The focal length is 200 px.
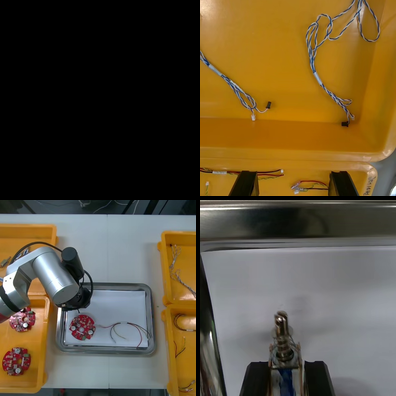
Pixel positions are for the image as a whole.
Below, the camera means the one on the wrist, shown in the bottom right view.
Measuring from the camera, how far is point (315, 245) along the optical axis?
0.096 m

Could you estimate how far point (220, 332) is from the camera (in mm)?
112

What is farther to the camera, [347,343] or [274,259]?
[347,343]

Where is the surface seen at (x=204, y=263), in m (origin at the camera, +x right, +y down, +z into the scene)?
(-0.044, -0.016, 0.091)

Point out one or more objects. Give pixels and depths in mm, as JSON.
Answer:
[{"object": "metal tray", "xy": [293, 220], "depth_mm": 63}]

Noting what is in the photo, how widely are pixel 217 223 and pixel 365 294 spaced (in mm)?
86

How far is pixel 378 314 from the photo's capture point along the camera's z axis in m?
0.122

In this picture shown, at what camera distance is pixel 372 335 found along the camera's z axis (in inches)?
5.07

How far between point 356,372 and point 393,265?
3.00 inches

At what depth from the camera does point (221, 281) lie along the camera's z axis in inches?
3.84

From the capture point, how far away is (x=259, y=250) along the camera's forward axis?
0.306 ft

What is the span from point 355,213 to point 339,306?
2.36 inches

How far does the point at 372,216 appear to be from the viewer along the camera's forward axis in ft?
0.217

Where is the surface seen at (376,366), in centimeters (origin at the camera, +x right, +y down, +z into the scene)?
(5.2, 4.5, 14.2)

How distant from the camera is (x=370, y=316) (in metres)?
0.122

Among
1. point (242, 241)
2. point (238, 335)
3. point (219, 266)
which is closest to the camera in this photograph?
point (242, 241)

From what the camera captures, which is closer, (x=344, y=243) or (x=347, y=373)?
(x=344, y=243)
